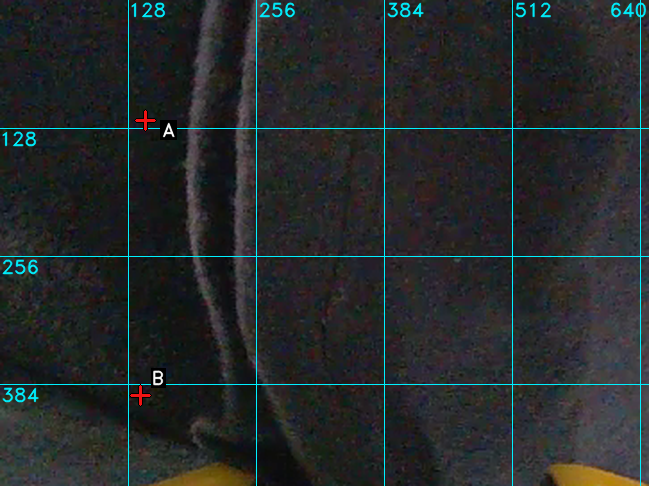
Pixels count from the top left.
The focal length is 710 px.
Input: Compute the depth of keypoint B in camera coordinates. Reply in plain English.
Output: 0.095 metres, roughly.
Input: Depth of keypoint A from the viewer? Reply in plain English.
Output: 0.084 metres from the camera.
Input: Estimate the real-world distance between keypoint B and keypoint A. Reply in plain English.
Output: Around 0.036 metres, point to point.
